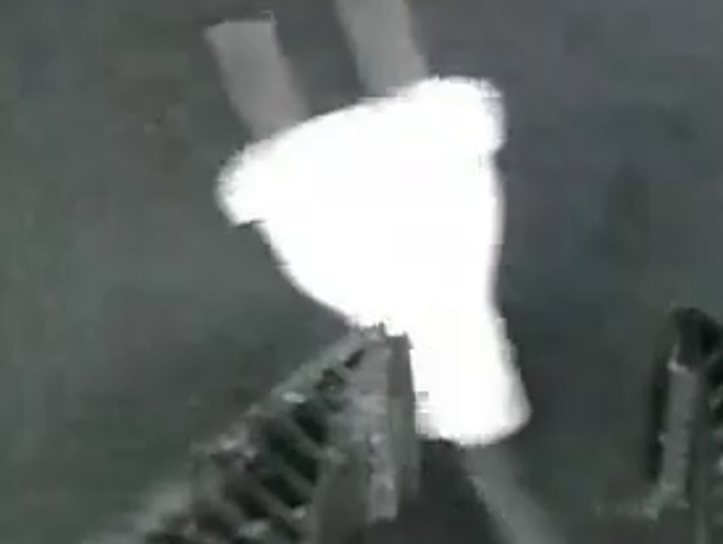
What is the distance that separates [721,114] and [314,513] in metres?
0.068

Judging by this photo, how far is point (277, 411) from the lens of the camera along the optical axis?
0.386 ft

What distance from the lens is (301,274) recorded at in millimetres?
142

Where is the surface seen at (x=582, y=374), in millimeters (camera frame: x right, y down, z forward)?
(28, 13, 151)

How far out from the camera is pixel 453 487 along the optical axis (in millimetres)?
157

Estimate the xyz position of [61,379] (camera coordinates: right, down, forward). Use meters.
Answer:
(-0.035, 0.012, 0.147)

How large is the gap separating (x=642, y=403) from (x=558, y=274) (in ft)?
0.074

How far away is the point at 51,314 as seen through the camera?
0.468ft

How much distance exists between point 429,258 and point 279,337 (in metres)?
0.020

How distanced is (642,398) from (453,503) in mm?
28

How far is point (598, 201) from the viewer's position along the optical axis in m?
0.140

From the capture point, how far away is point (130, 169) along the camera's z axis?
135 mm

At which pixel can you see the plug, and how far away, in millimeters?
(372, 208), 139 millimeters

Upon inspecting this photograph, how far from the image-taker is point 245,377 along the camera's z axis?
148mm

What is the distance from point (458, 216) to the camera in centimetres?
14.0
